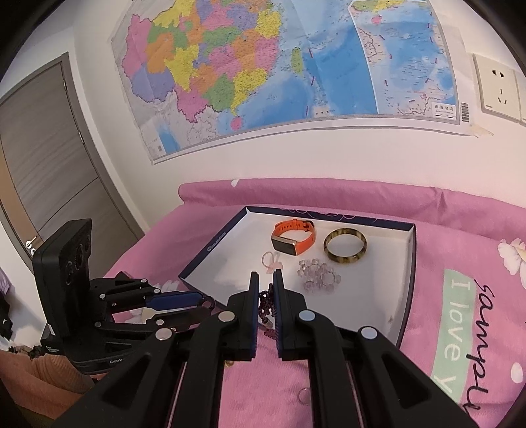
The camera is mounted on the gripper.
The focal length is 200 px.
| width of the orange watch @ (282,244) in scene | 6.8 cm |
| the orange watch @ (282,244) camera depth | 28.5 cm |
